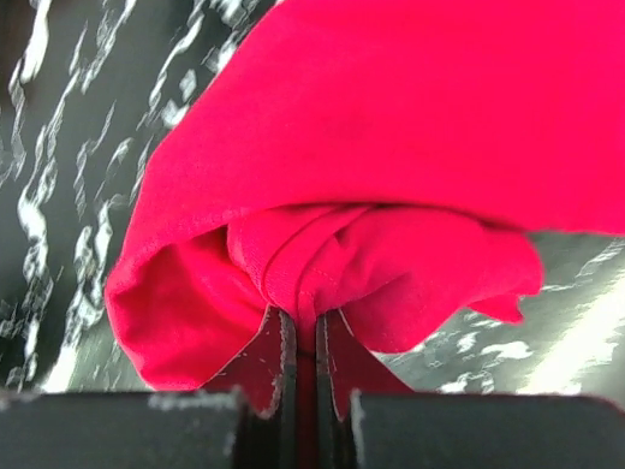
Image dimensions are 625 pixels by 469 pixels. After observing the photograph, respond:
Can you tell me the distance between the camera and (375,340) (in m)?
0.14

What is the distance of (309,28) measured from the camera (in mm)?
179

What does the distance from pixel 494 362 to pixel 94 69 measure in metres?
0.30

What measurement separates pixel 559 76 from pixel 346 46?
9.2 centimetres

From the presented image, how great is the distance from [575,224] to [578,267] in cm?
3.7

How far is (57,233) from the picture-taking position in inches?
13.67

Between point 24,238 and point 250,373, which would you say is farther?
point 24,238

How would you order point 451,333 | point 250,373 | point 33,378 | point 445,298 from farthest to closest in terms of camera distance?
point 33,378 > point 451,333 > point 445,298 > point 250,373

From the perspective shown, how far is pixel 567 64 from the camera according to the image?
19.3 centimetres

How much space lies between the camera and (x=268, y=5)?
253 millimetres

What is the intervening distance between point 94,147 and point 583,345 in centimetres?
32.5

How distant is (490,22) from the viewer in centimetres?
18.5

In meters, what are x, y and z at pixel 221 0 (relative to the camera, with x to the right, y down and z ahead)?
(-0.050, -0.129, 0.259)

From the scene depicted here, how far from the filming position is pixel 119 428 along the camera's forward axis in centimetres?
3.2

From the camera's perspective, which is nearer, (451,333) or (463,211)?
(463,211)

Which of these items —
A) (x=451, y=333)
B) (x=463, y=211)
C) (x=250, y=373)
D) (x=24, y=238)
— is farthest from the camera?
(x=24, y=238)

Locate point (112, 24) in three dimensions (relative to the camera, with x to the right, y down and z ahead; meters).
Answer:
(-0.120, -0.126, 0.283)

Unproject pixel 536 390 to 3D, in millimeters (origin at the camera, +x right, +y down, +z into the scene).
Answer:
(133, 93, 276)

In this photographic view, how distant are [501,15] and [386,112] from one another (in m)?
0.07

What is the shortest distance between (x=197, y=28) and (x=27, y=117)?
5.76 inches

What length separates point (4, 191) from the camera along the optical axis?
1.146 ft

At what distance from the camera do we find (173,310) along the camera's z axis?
143 millimetres

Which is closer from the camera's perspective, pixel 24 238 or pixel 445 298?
pixel 445 298
